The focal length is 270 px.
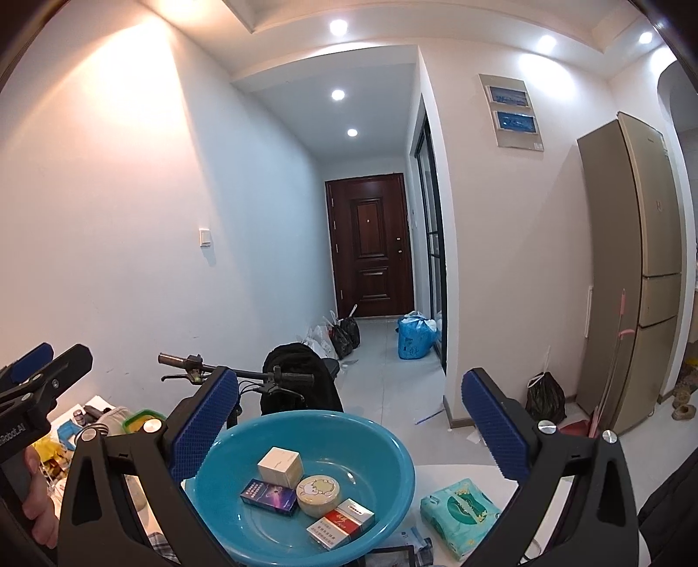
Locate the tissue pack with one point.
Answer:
(460, 510)

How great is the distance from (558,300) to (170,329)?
1.954 meters

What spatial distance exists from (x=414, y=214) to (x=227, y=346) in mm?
2757

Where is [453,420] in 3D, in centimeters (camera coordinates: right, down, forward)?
(64.3, 78.3, 140.5)

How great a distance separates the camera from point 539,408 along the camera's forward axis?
113.5 centimetres

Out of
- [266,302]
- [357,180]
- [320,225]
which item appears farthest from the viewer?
[357,180]

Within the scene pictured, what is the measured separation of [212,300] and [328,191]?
304.6 cm

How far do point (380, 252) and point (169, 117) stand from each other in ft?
10.908

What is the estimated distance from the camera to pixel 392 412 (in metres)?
1.687

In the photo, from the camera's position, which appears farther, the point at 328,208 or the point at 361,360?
the point at 328,208

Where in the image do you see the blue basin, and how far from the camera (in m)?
(395, 476), 0.309 m

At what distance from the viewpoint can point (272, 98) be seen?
1.691m

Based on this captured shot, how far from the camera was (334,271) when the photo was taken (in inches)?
158.61

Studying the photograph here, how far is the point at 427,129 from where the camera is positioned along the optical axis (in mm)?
1881

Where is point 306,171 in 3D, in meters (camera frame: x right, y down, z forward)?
(-0.489, -1.430, 2.954)

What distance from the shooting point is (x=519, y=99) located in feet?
3.273

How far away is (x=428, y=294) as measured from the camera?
116.94 inches

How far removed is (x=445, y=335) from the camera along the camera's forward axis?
227.4cm

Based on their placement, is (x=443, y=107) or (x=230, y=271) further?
(x=230, y=271)
